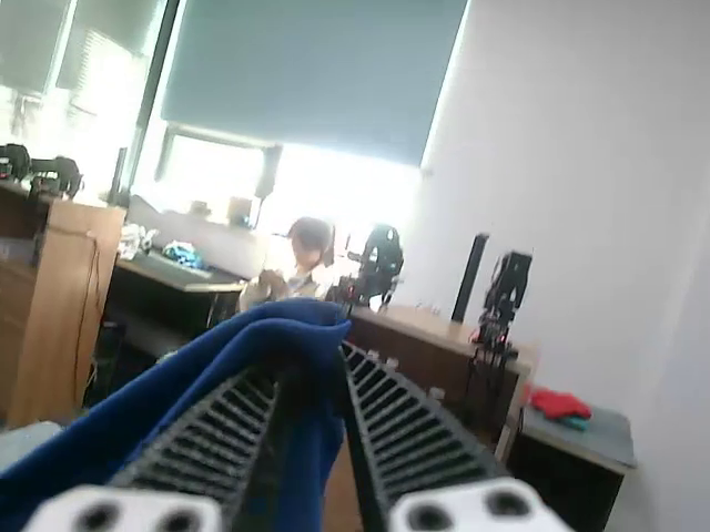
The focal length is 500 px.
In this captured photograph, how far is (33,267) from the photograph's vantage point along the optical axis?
1.922m

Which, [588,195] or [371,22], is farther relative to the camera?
[371,22]

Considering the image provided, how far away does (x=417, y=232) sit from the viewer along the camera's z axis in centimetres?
228.6

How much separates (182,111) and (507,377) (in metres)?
2.157

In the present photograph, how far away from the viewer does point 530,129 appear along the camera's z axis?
82.38 inches

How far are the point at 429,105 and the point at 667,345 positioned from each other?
4.454ft

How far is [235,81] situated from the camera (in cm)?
259.8

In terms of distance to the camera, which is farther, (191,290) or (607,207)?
(191,290)

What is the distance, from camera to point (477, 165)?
85.74 inches

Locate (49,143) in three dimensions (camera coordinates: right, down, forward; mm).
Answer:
(-1465, -574, 2472)

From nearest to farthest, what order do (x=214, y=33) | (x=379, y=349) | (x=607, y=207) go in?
(x=379, y=349) < (x=607, y=207) < (x=214, y=33)

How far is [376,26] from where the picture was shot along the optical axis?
2.315 m

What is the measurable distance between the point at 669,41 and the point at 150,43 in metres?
2.432

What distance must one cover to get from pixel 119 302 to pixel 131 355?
0.286 meters

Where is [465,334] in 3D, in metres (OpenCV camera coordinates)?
(0.410, 0.259, 1.780)

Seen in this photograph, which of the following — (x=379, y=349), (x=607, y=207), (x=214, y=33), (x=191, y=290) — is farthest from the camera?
(x=214, y=33)

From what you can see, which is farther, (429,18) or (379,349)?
(429,18)

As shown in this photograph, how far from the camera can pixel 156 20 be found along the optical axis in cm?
269.7

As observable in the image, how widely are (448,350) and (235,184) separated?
5.082ft

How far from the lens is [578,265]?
6.671 feet

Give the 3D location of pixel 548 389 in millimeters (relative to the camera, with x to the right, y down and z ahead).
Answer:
(807, 522, 2047)

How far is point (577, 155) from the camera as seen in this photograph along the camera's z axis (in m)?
2.029

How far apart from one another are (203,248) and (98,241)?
67.6 cm
